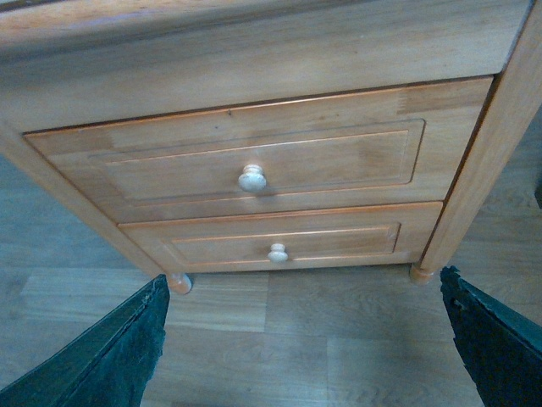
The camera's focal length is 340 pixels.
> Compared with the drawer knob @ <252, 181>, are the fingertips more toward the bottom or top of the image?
The fingertips are closer to the bottom edge than the drawer knob @ <252, 181>.
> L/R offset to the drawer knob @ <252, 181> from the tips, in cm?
To line the gripper up with the drawer knob @ <252, 181>, it needs to move 2.5 centimetres to the left.
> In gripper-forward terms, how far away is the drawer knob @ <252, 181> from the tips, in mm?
The fingertips would come level with the drawer knob @ <252, 181> after a forward move of 192 millimetres.
